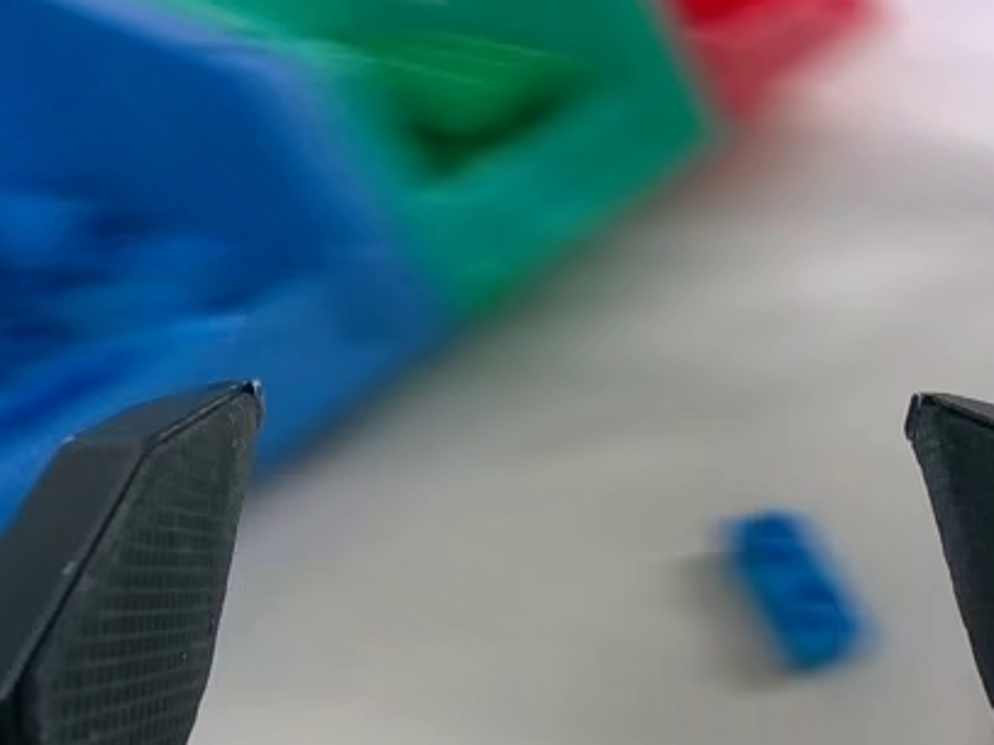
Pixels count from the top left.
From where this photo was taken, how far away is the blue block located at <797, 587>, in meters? Estimated at 0.189 meters.
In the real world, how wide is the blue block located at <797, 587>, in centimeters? 2.0 centimeters wide.
